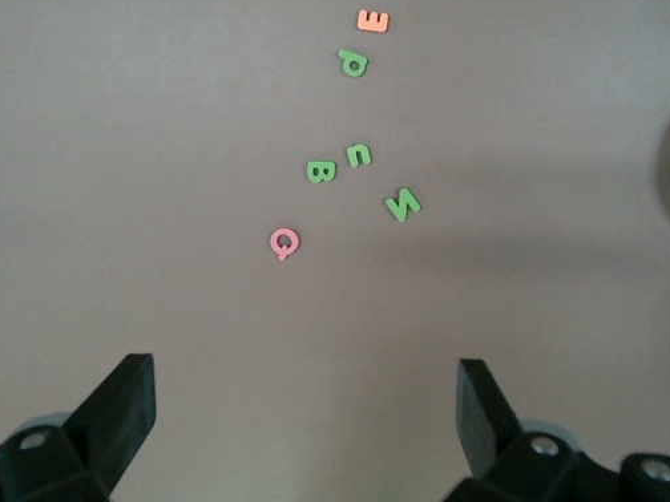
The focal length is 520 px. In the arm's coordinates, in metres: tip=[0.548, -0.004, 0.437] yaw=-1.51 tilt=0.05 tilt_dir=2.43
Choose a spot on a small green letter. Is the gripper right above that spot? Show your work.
Small green letter: at (322, 170)
Going straight down, the gripper lands at: (345, 194)
Gap right in the image ≈ -0.025 m
Gap up in the image ≈ 0.029 m
Image right, in the arm's axes = (cos(yaw), sin(yaw)) = (cos(-1.51), sin(-1.51)) = (0.061, -0.998)
Image up, in the arm's axes = (-sin(yaw), cos(yaw)) = (0.998, 0.061)
Move = gap right * image right + gap up * image up = -0.025 * (0.061, -0.998) + 0.029 * (0.998, 0.061) = (0.027, 0.027) m
New position = tip + move = (0.548, -0.004) + (0.027, 0.027) = (0.575, 0.023) m
Distance to move = sqrt(0.027^2 + 0.027^2) = 0.038 m
Lined up (within 0.02 m)? 0.038 >= 0.02, so no
